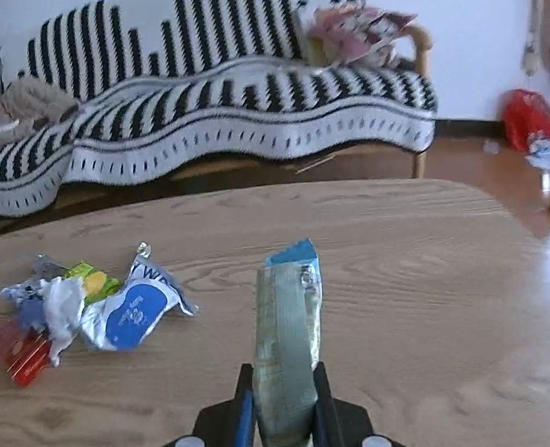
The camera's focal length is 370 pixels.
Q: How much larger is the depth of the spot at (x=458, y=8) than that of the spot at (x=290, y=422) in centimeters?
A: 144.6 centimeters
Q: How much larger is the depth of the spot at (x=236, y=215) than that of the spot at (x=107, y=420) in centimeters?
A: 24.5 centimeters
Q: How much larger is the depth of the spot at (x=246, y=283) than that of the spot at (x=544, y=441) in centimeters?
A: 19.2 centimeters
